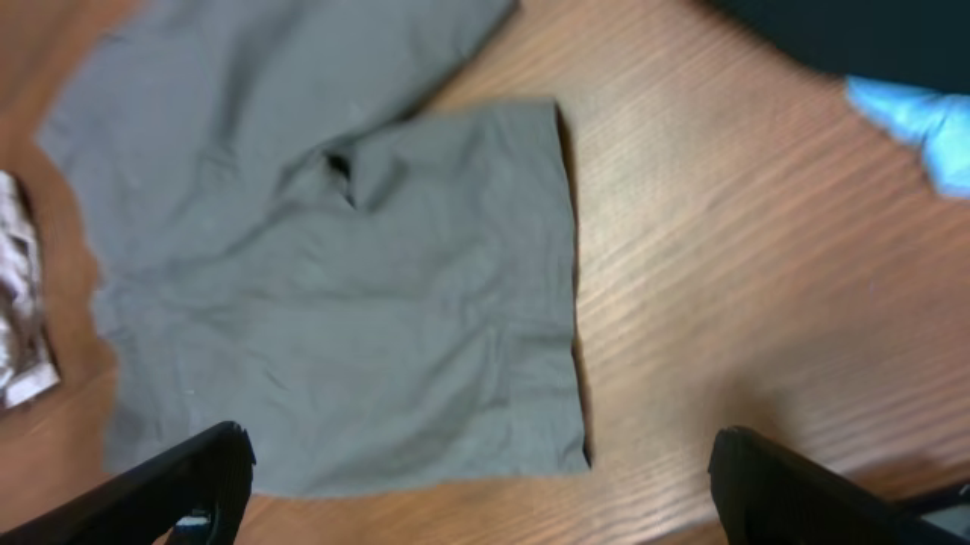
Left or right of the claw is the grey fabric @ x=331, y=247? Tell me briefly.
Easy: left.

Can you tell how far the grey fabric @ x=331, y=247 is from the camera? Tell me briefly.
Close to 42.7 centimeters.

